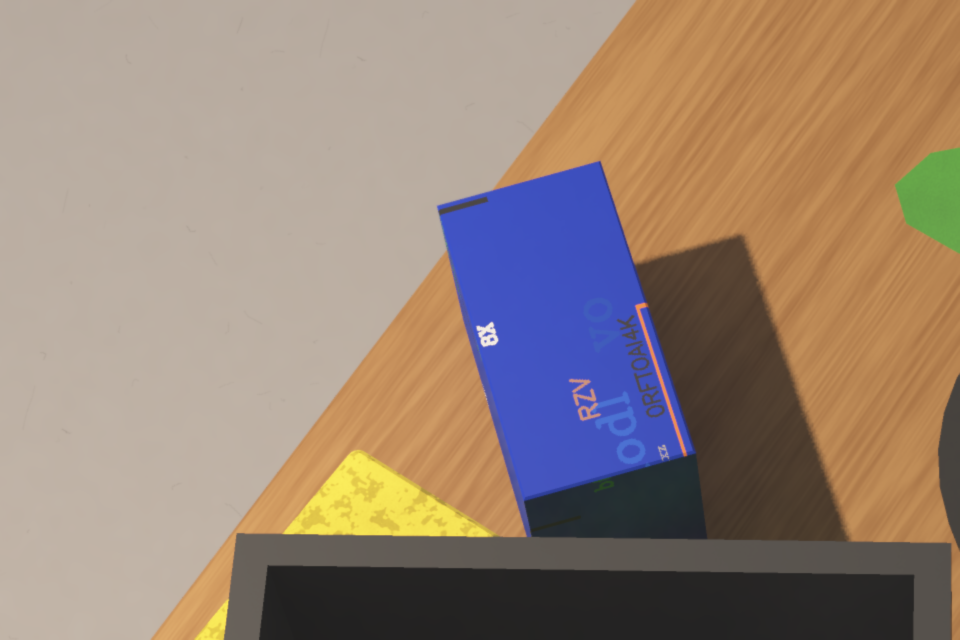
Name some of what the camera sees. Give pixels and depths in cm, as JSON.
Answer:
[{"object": "box", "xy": [572, 361], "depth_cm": 120.8}]

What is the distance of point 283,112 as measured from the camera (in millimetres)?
2449

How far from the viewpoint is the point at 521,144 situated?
2.414m

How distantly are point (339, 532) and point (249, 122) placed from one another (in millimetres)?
1228

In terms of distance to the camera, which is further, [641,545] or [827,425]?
[827,425]

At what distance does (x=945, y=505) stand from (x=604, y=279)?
17.1 cm

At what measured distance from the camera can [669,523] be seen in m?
1.221

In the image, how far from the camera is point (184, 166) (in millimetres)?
2436

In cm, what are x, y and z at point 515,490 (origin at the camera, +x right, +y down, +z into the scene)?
(1.2, 5.8, 124.5)

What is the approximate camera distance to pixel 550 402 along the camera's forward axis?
1.201 m

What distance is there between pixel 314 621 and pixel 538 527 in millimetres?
166

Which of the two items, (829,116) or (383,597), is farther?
(829,116)

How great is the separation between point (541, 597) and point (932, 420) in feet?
0.936

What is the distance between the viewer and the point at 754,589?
1011 millimetres

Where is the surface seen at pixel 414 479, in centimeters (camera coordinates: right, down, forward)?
(-2.3, 5.6, 128.1)

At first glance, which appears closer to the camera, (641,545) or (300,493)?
(641,545)

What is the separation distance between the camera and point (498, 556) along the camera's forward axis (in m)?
1.014

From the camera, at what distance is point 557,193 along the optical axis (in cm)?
124.2
